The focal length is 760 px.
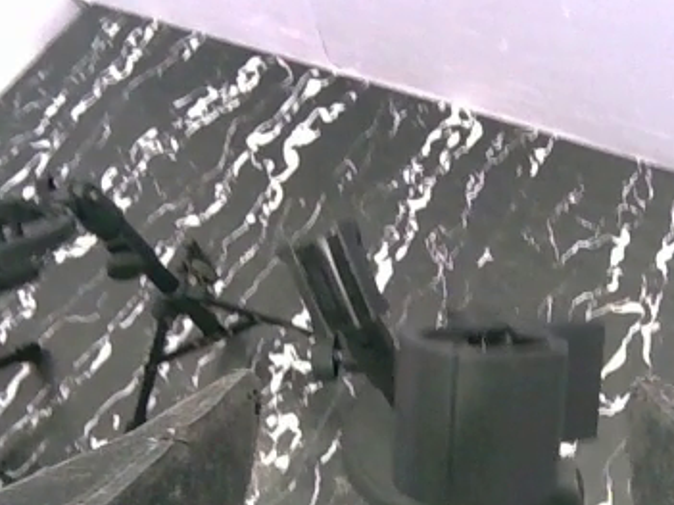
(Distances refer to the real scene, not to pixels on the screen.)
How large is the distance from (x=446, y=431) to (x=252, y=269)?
1.573 ft

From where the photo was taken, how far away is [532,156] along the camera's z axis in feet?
2.044

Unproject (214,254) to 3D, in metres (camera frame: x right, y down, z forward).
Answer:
(-0.104, 0.002, 0.671)

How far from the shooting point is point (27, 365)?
0.667m

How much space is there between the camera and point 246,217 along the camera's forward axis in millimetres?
683

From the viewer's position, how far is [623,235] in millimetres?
556

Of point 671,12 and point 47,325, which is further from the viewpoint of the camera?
point 47,325

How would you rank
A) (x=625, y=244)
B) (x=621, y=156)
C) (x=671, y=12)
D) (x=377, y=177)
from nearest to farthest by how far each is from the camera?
1. (x=671, y=12)
2. (x=625, y=244)
3. (x=621, y=156)
4. (x=377, y=177)

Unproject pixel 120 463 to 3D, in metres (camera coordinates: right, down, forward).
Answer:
(-0.028, 0.027, 0.100)

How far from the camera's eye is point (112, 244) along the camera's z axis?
48.2 cm

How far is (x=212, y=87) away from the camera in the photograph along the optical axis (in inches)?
31.24

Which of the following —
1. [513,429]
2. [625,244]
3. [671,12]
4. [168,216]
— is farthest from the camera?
[168,216]

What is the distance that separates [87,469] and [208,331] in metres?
0.506

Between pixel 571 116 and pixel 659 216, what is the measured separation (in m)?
0.111

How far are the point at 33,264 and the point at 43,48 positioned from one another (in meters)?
0.675

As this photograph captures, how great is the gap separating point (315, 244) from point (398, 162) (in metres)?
0.338

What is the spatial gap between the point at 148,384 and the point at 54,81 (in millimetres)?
448

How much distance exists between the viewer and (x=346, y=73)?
0.745 m

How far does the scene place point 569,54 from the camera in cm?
55.4

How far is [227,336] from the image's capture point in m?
0.615

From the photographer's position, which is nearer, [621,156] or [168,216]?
[621,156]

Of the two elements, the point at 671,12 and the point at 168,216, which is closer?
the point at 671,12

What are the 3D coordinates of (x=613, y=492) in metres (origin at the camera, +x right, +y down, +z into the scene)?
(0.177, 0.154, 0.457)
